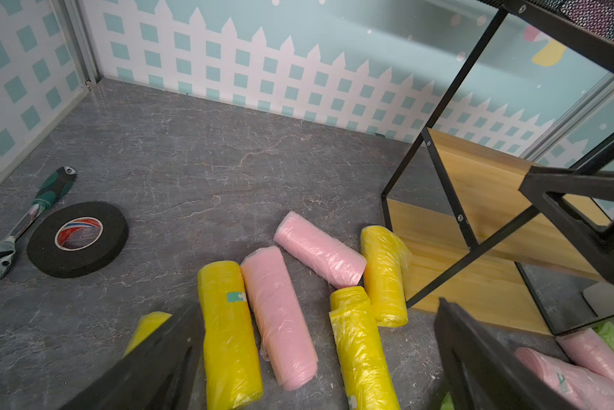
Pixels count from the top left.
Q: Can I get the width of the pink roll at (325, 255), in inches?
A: Roughly 2 in
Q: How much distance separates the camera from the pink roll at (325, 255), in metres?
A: Roughly 0.35 m
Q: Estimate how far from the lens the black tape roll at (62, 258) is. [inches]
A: Roughly 11 in
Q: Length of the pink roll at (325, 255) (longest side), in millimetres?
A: Roughly 132 mm
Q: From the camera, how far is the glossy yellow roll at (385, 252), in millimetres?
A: Roughly 371 mm
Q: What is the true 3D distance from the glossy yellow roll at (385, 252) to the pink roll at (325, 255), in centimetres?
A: Roughly 9 cm
